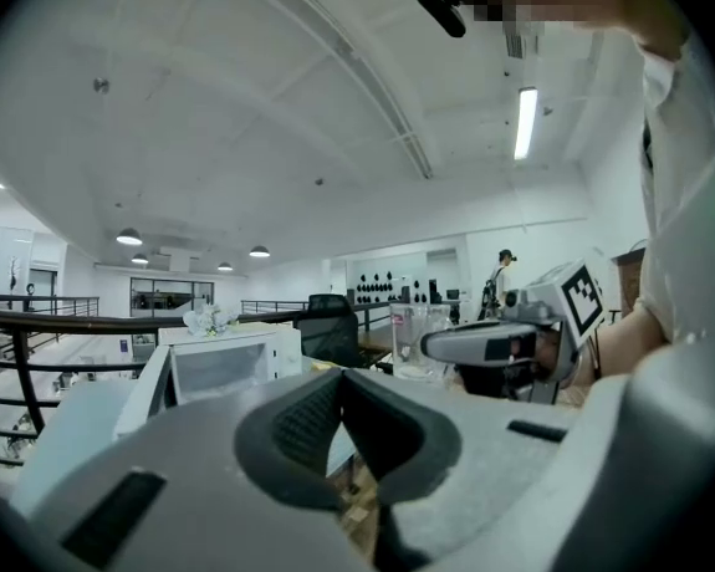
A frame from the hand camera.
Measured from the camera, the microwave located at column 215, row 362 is 0.57 m away.
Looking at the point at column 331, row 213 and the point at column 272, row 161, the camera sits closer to the point at column 272, row 161.
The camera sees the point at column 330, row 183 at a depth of 3.58 m.
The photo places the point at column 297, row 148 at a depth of 2.51 m.
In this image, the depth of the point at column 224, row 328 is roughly 0.47 m.
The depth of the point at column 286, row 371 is 0.61 m.
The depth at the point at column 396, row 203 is 3.61 m.
